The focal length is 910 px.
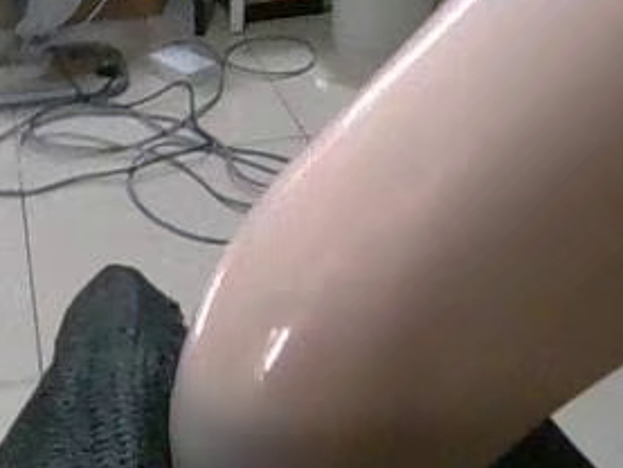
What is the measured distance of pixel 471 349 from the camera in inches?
2.34

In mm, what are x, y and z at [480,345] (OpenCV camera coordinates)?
(10, 7, 59)

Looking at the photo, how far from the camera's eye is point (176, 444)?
65mm

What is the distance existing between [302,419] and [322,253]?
1.1 centimetres

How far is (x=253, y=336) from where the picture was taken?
2.42 inches

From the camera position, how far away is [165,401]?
0.224 ft

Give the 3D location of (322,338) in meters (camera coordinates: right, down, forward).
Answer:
(0.001, 0.007, 0.059)

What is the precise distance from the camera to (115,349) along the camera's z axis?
7.2cm

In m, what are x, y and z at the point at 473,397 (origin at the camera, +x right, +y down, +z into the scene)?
(0.010, 0.010, 0.060)

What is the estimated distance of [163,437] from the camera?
0.215 feet

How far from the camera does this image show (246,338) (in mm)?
62

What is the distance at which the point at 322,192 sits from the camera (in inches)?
2.43

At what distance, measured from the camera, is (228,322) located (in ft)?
0.21
